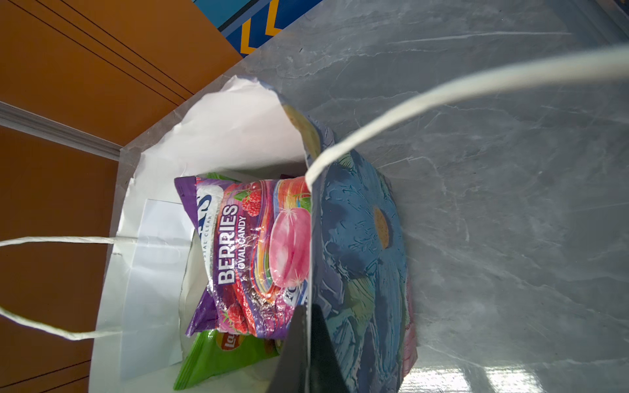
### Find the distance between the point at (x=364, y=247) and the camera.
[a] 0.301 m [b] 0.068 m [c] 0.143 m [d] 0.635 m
c

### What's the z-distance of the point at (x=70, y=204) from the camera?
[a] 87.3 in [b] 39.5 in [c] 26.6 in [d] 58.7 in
c

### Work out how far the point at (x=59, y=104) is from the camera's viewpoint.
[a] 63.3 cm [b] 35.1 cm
a

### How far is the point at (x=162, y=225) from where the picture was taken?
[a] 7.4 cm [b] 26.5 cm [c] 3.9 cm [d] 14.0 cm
b

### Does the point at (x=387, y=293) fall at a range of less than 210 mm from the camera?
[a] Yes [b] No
a

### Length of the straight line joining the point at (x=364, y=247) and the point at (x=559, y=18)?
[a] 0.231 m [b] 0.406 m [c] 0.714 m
b

